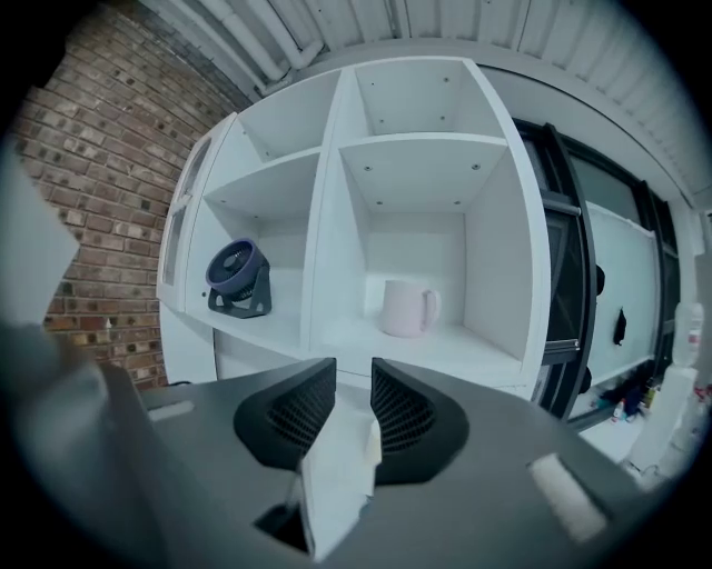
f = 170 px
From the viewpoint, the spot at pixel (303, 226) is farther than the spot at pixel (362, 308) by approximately 10.1 cm.
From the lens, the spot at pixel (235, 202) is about 39.9 cm away.
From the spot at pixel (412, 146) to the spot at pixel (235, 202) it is 47.5 cm.
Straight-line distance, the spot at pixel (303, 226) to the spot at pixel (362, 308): 31.9 cm.
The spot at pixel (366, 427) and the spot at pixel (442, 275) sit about 44.8 cm from each other.
